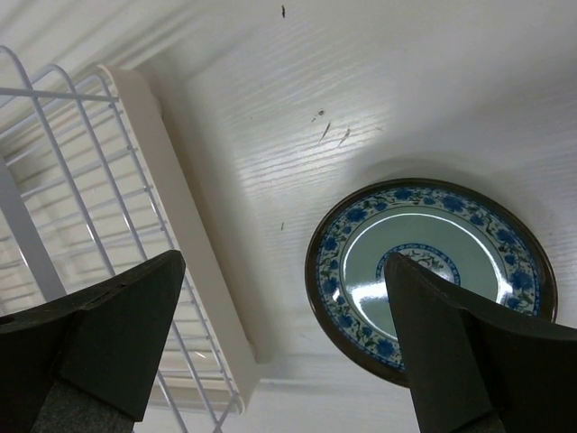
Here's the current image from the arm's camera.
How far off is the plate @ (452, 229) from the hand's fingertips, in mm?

120 millimetres

